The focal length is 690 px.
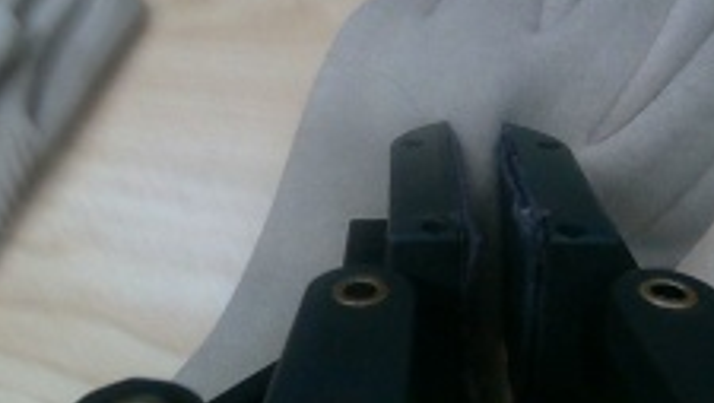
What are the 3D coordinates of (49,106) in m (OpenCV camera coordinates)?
(-0.086, -0.027, 0.199)

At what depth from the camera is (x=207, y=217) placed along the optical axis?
18.5 centimetres

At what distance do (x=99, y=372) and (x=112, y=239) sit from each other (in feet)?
0.116

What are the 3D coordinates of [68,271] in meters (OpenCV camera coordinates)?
(-0.073, 0.017, 0.183)

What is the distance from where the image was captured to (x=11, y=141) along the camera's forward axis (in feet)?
0.629

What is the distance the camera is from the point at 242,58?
0.213 metres

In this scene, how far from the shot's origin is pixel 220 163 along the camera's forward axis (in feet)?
0.635

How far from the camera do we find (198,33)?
0.222 metres

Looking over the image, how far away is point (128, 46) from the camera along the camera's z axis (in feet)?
0.734

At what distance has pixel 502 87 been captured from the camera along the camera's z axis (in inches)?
3.79

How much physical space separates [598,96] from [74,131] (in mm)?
160

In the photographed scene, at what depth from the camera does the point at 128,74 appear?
217mm

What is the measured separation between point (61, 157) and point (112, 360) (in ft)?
0.218

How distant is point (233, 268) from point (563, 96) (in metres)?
0.103

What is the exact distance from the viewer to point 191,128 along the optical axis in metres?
0.201

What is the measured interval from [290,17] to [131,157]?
66 millimetres

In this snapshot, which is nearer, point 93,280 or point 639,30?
point 639,30

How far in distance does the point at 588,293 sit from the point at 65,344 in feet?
0.464

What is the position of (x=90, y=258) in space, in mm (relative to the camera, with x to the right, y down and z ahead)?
(-68, 14, 183)
